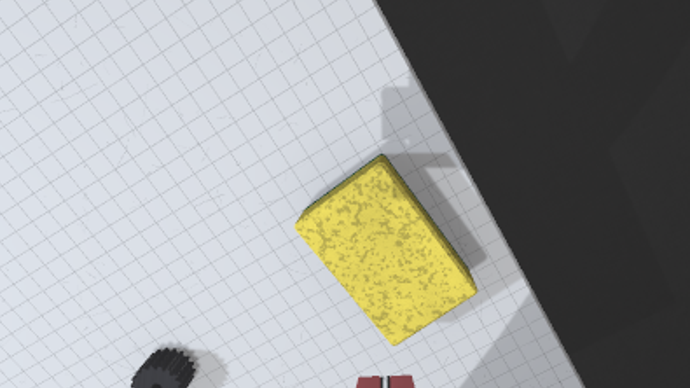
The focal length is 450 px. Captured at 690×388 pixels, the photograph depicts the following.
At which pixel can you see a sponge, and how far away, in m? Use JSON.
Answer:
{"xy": [386, 250], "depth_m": 0.240}

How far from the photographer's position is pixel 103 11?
25.6cm

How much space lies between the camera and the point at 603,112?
2.675 ft

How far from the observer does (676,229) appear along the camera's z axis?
33.64 inches

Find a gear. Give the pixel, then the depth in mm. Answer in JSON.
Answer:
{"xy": [163, 378], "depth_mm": 286}

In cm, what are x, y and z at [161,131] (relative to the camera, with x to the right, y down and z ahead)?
(-10.2, -3.5, 26.9)

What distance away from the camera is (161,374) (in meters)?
0.28

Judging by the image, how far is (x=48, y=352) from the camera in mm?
312

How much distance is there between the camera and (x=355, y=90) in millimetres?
252

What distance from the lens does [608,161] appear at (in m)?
0.84

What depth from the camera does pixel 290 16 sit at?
0.25 metres
